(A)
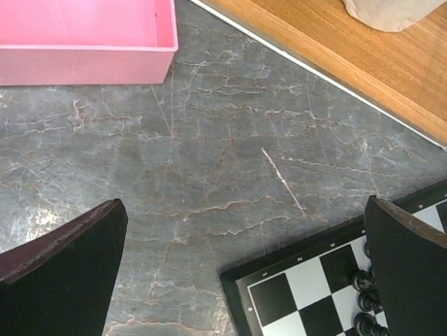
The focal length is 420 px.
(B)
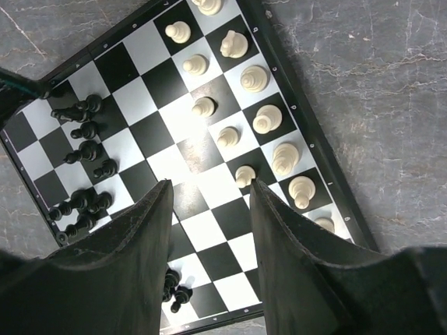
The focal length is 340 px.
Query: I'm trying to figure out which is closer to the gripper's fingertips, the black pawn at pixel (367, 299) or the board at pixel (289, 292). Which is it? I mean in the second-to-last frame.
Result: The board.
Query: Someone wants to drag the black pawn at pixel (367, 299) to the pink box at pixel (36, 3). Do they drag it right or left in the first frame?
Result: Left.
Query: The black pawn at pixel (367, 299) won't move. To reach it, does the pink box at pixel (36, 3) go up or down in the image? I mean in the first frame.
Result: Down.
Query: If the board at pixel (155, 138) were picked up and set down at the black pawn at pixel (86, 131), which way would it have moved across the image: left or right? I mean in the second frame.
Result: Left.
